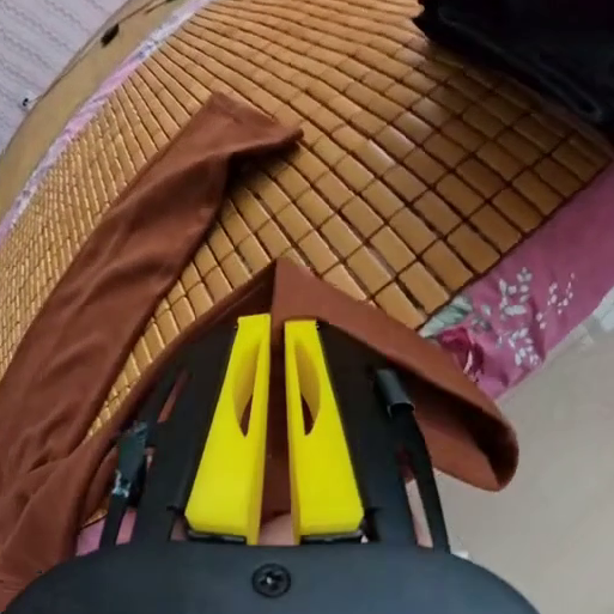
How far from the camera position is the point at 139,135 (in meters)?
0.50

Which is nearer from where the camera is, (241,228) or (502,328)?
(502,328)

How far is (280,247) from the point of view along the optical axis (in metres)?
0.31

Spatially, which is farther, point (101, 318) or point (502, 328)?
point (101, 318)

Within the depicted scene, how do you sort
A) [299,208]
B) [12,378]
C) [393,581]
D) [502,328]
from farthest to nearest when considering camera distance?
[12,378] → [299,208] → [502,328] → [393,581]

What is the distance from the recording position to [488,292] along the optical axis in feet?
0.77

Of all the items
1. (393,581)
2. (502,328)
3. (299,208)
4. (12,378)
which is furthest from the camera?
(12,378)

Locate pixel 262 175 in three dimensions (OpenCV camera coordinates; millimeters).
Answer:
(-46, -143, 346)

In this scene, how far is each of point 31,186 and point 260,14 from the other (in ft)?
2.69

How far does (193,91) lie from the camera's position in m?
0.47

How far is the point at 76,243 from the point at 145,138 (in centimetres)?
22.3

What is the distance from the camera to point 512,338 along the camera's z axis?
0.23 m

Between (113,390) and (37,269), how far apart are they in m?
0.42

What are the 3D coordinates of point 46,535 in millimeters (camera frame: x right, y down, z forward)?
(-333, 300, 289)

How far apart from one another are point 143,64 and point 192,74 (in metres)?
0.29

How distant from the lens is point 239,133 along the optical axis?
371 mm

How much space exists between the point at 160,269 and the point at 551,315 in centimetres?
38.6

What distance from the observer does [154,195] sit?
37.2cm

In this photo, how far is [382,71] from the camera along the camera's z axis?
31.9cm

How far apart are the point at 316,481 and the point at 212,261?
308mm

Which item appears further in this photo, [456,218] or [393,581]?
[456,218]

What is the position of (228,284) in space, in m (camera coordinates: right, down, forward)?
(-0.078, -0.023, 0.327)

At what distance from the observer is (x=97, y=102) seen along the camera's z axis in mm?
690
